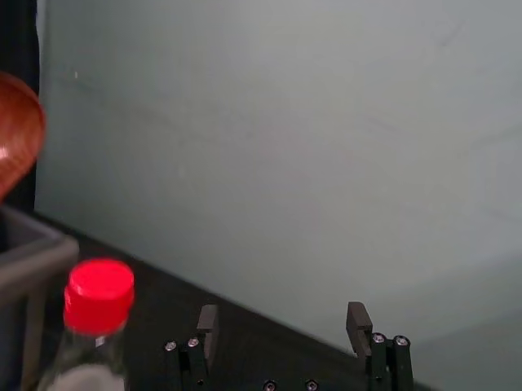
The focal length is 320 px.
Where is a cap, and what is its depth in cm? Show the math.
Location: (100, 287)
Endpoints: (98, 258), (98, 335)
Size in the image = 335 - 258 = 77 px
Real size ≈ 3.7 cm
Depth = focal length * real size / size in the image = 320 * 3.7 / 77 = 15.4 cm
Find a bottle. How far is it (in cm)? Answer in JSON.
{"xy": [87, 364], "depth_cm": 16.1}
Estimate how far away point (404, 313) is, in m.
0.696
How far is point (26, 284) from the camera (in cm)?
16.0
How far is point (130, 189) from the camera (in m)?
0.800
